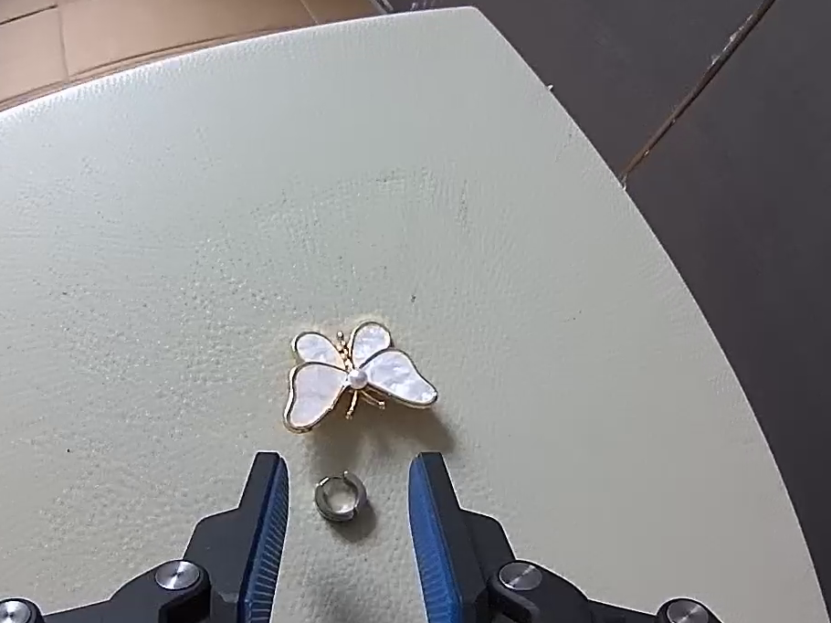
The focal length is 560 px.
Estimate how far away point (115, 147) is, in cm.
17.0
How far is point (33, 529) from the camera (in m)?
0.12
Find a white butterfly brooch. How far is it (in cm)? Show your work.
Location: (367, 366)
Edges: (290, 385), (411, 360)
Apparent size = √((411 - 290)² + (385 - 360)²) = 124 px
True size ≈ 3.3 cm
Distance from the camera = focal length × true size / apparent size = 560 × 3.3 / 124 = 14.9 cm
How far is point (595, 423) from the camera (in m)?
0.16
